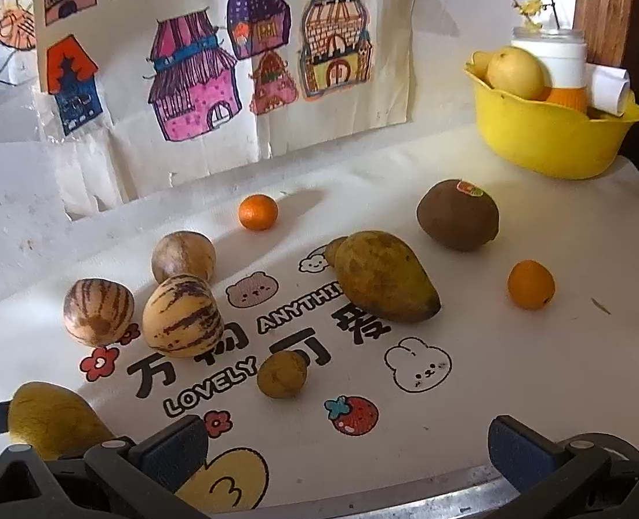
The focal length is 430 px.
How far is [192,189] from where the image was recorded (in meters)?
0.392

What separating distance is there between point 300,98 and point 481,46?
25.8cm

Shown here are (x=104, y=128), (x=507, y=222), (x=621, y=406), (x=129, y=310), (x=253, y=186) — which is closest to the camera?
(x=621, y=406)

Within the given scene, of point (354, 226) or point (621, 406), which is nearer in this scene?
point (621, 406)

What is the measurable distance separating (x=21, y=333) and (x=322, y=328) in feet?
0.832

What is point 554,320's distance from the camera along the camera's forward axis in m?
0.275

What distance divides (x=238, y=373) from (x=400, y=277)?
0.118 metres

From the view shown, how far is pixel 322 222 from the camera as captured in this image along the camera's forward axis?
380mm

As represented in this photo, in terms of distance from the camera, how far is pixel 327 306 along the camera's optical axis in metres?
0.301

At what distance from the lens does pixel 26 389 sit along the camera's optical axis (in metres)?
0.195

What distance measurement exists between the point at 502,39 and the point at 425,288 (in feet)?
1.345

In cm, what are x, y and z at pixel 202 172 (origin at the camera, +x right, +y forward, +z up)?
(-10.6, 37.9, 8.1)

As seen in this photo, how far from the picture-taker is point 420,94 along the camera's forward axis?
18.78 inches

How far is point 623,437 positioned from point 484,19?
47.9 centimetres

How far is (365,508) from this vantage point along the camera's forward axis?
0.176 meters

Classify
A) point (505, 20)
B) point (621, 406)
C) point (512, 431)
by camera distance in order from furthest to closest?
point (505, 20)
point (621, 406)
point (512, 431)

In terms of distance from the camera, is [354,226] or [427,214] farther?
[354,226]

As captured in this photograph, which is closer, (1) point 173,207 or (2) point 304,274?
(2) point 304,274

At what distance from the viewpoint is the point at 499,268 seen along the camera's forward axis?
319 mm

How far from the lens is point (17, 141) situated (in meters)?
0.285

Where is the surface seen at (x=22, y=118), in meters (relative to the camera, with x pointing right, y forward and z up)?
(-0.240, 0.278, 0.122)

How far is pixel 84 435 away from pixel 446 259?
280 millimetres

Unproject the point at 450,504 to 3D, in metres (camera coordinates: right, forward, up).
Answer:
(0.063, 0.178, -0.117)
